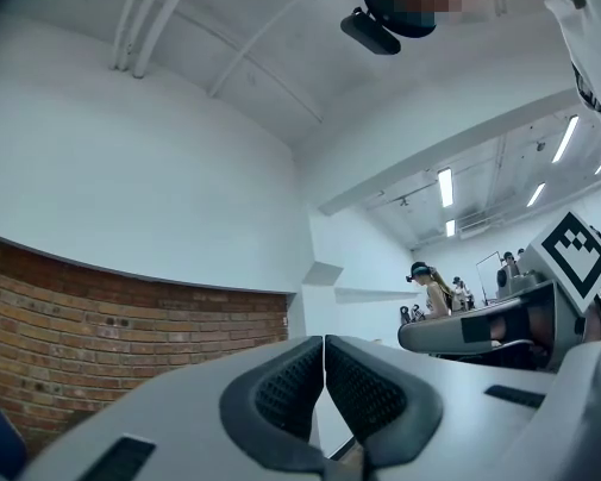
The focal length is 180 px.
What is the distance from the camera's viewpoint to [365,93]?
5.732ft

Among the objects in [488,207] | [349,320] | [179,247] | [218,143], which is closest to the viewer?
[179,247]

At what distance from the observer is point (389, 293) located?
9.657ft

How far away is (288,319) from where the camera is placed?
1489 mm

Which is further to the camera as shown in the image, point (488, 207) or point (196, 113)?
point (488, 207)

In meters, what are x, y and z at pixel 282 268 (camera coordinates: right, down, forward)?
(-0.146, 0.225, 1.456)

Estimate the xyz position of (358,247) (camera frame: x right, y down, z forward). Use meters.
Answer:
(0.840, 0.092, 2.518)

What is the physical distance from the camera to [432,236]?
13.175 feet

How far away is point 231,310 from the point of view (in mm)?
1189

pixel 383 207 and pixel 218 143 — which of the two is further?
pixel 383 207

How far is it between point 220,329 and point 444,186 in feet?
11.565

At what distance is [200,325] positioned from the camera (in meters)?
1.009

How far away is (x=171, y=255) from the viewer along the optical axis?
919 millimetres

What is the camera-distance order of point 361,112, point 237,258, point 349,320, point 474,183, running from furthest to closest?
point 474,183 > point 349,320 > point 361,112 > point 237,258

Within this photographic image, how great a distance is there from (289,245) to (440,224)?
4129 mm

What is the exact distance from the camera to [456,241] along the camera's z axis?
3964 millimetres

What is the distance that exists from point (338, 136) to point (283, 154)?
671 mm

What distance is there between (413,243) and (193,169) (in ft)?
16.957

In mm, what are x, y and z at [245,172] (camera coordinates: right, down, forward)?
(-486, -598, 1532)

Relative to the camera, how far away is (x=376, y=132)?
4.953ft

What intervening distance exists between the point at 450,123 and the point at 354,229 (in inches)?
71.64

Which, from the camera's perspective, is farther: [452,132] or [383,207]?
[383,207]

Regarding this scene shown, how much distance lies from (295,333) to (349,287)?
0.891m
